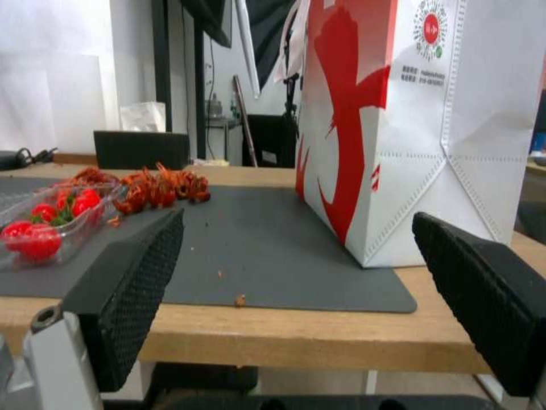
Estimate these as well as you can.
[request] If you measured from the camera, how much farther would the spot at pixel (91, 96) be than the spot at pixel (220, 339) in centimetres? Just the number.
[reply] 56.2
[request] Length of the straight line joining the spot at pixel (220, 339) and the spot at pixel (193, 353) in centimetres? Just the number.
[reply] 2.4
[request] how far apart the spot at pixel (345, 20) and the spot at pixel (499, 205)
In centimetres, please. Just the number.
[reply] 24.4
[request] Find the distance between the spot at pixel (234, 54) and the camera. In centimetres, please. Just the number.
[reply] 269.1
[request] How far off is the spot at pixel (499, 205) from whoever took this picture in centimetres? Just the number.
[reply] 32.1
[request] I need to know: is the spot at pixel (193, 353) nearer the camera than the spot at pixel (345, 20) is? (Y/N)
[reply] Y
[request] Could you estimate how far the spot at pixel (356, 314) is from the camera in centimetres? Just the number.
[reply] 23.8
